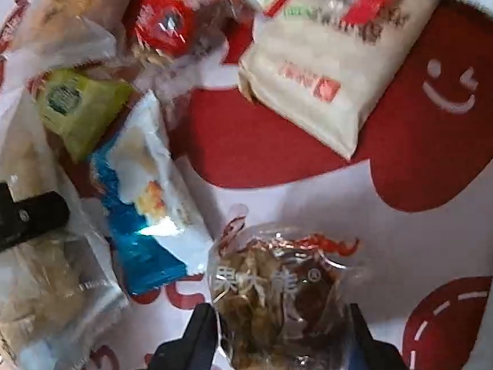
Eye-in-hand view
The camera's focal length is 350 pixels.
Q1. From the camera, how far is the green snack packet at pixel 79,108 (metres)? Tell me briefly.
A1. Its depth is about 0.160 m.

